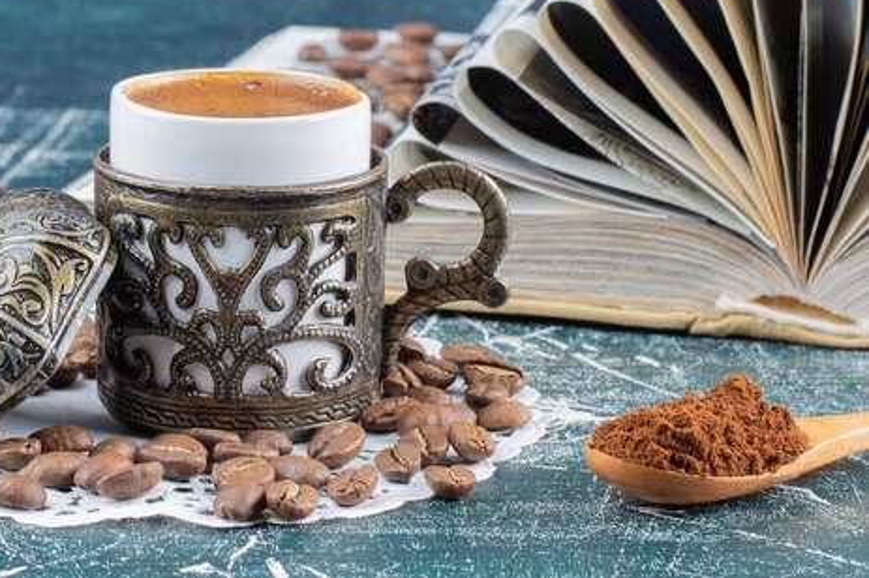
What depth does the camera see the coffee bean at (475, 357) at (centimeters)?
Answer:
The coffee bean at (475, 357) sits about 63.9 centimeters away.
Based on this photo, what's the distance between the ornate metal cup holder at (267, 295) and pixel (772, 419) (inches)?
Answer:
The distance is about 4.0 inches.
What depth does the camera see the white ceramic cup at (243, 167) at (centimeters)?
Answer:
The depth is 58.0 centimeters.
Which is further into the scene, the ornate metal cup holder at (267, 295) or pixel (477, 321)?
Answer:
Pixel (477, 321) is more distant.
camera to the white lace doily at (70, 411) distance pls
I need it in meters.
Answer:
Around 0.618 meters.
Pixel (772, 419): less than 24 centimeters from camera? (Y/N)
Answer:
N
